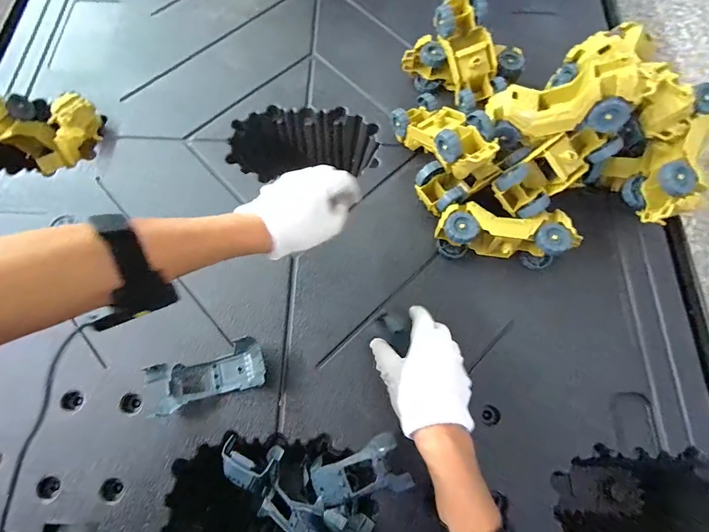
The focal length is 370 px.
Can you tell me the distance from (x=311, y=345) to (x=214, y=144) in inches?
13.31

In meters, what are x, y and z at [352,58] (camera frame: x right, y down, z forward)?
(-0.004, -0.348, 0.613)

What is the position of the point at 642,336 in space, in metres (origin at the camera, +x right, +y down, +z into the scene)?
(0.362, 0.088, 0.460)

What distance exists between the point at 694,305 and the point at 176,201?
740mm

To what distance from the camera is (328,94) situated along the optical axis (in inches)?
23.07

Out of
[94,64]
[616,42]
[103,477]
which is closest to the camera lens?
[103,477]

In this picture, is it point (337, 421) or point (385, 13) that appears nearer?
point (337, 421)

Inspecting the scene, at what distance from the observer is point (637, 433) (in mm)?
430

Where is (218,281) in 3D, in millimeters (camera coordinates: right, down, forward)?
(-176, 20, 474)

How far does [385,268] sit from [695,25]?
3.093 feet

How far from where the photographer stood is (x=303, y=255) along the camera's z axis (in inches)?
19.48

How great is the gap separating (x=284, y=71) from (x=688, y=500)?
81.8 centimetres

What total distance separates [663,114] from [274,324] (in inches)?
20.47

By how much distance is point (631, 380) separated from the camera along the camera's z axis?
445 millimetres

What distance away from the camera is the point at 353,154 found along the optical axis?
63.0 cm

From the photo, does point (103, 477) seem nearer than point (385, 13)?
Yes

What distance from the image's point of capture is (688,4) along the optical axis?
835 millimetres

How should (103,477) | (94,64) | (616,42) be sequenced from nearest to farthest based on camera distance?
(103,477) < (616,42) < (94,64)

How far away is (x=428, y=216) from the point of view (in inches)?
19.97

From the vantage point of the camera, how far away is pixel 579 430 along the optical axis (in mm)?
422

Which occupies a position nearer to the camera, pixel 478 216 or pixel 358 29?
pixel 478 216

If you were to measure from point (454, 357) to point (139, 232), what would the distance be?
0.31 metres

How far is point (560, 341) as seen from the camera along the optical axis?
0.46 metres
